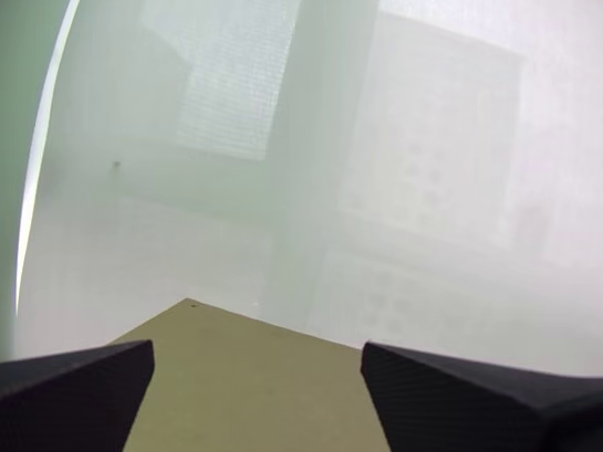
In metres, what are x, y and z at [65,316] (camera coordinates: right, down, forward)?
(-0.462, 0.176, 0.636)

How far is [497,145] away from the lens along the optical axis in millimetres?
542

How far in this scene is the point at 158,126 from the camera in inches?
23.64

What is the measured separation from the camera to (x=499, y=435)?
0.049m

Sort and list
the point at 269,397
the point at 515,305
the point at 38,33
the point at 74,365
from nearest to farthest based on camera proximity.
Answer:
1. the point at 74,365
2. the point at 269,397
3. the point at 515,305
4. the point at 38,33

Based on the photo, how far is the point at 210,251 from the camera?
0.596m

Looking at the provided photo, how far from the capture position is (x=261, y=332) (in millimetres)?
532

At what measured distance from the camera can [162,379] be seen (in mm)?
336

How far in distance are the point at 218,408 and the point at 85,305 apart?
455 millimetres

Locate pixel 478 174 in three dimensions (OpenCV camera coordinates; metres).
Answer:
(0.276, -0.083, 0.547)

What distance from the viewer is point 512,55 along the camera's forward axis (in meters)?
0.528

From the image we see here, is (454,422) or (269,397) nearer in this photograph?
(454,422)

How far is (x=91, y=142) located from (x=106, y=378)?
0.671m

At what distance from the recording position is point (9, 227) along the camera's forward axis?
65.2cm

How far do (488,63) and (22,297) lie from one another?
3.301ft

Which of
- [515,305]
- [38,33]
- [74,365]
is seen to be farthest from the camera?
[38,33]

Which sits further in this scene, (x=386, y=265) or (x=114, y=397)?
(x=386, y=265)

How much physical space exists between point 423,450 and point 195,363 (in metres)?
0.364

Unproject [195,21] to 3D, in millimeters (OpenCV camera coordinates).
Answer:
(-176, -366, 587)

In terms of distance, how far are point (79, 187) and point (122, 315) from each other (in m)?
0.254

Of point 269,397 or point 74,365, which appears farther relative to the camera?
point 269,397

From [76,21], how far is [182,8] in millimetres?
254

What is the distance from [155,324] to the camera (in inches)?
18.16
